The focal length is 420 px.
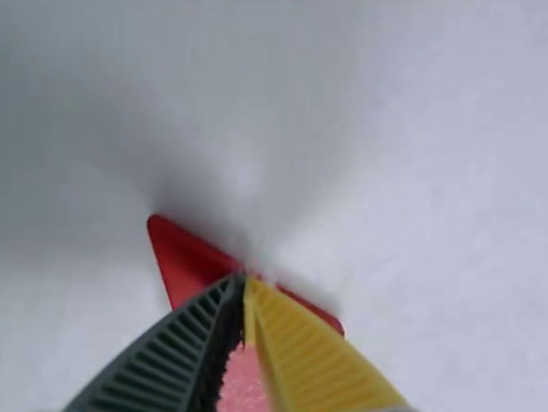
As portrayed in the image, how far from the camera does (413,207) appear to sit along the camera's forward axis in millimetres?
124

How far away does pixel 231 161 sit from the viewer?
0.374 ft

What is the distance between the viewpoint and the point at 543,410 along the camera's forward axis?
0.492ft

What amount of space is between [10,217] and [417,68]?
11.7 centimetres

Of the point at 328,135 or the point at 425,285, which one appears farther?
the point at 425,285

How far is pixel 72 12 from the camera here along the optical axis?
10.2cm

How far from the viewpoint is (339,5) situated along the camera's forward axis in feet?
0.34

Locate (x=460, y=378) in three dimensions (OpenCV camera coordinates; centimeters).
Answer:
(6.3, 5.8, 14.3)

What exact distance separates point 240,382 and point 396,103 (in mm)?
97

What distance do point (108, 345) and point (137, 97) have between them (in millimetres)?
78

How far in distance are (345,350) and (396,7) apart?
3.29 inches

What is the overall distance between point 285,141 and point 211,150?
0.78 inches

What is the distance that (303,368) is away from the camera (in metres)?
0.09

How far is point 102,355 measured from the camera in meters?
0.13

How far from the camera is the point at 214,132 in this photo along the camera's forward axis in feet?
0.36

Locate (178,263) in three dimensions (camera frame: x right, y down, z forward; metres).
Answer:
(-0.028, 0.017, 0.123)

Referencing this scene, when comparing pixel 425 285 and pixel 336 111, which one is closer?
pixel 336 111

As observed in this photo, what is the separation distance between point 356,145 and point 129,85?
61 millimetres

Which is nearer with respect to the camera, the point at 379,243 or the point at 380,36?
the point at 380,36

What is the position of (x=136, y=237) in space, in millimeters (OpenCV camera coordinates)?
(-40, 9, 122)

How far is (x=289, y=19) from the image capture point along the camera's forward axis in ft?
0.34
